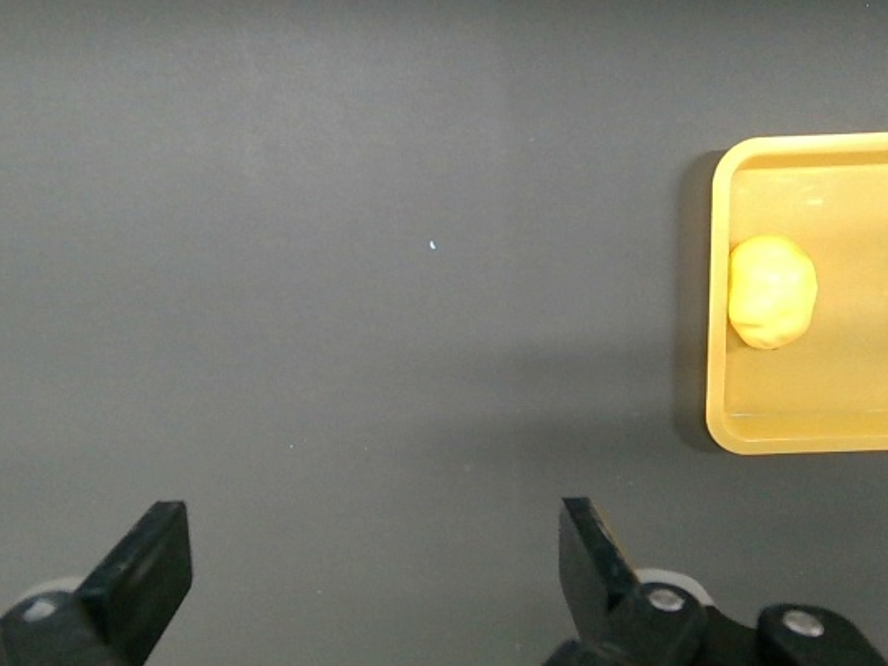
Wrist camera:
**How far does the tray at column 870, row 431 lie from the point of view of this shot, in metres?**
about 0.54 metres

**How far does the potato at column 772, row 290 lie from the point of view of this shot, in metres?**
about 0.50 metres

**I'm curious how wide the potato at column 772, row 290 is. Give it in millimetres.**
about 67 millimetres

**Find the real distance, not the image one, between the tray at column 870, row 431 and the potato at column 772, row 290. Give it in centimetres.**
about 16 centimetres

